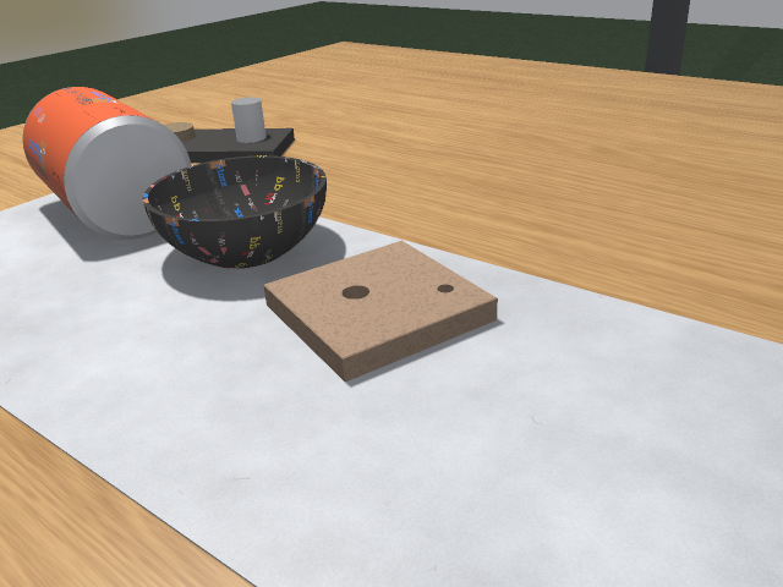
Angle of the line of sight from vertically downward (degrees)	61°
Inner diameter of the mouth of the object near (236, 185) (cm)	9.4 cm
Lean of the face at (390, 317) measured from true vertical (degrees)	90°
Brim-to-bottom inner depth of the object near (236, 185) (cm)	3.7 cm
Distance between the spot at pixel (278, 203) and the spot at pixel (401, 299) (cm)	14.1 cm
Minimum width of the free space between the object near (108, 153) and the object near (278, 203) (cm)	0.6 cm
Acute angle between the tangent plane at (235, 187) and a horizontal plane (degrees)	64°
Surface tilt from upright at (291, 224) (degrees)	15°
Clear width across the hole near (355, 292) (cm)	1.3 cm
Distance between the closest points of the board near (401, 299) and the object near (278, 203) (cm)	2.4 cm
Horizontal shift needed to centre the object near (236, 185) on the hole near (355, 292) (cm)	10.3 cm
